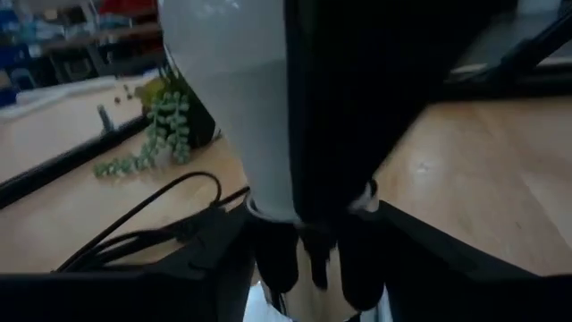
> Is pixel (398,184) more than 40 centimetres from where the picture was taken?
Nope.
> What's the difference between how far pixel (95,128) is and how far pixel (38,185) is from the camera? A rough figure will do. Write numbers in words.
Seventeen centimetres.
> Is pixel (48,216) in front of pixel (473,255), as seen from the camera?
Nope.
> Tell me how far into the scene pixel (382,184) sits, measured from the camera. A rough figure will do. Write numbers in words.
Twenty-three centimetres.
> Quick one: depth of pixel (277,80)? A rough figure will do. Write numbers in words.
Five centimetres.
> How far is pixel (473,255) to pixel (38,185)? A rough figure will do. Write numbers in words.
Forty-three centimetres.
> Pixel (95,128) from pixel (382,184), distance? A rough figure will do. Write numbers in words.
Fifty-one centimetres.
